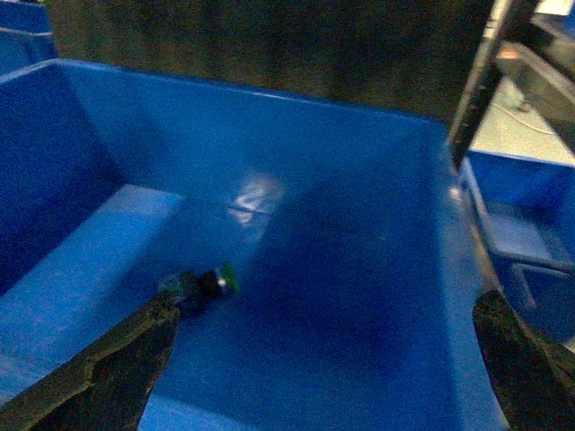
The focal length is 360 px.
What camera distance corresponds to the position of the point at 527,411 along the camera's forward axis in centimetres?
8.1

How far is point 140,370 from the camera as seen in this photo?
0.08m

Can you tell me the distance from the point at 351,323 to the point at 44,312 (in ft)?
1.02

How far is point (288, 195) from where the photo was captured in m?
0.47

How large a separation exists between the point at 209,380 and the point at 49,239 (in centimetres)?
27.7

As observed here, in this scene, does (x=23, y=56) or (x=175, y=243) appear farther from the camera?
(x=23, y=56)

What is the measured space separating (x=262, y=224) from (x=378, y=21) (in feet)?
0.87

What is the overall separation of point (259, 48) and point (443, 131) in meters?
0.21

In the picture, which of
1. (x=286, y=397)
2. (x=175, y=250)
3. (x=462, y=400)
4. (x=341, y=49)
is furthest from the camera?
(x=175, y=250)

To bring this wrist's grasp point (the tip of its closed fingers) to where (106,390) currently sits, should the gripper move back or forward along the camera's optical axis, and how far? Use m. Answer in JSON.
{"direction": "back", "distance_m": 0.032}

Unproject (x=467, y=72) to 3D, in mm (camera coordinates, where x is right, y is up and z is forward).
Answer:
(174, 147, 357)

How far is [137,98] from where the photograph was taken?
442mm

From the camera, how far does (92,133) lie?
49.0 cm

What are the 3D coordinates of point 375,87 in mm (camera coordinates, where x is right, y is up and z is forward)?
(88, 141, 383)

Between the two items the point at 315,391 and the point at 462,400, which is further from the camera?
the point at 315,391

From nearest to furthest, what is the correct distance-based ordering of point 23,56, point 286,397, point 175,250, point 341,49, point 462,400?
point 462,400
point 286,397
point 341,49
point 175,250
point 23,56

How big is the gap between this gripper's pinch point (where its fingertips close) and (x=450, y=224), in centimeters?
17.0

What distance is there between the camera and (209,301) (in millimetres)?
384

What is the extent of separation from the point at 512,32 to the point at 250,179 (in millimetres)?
588

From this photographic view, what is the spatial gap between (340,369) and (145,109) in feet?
1.23

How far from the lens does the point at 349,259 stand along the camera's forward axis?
43.9 centimetres

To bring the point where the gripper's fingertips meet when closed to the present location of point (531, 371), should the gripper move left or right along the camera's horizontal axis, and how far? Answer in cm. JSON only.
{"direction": "right", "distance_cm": 4.4}

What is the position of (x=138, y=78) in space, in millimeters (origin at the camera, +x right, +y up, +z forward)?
(-182, 168, 427)

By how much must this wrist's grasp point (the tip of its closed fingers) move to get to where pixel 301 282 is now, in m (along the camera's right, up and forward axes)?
(0.001, -0.047, 0.309)

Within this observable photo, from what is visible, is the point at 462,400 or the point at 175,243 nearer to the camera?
the point at 462,400

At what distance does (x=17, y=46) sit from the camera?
0.66m

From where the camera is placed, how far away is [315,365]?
0.34m
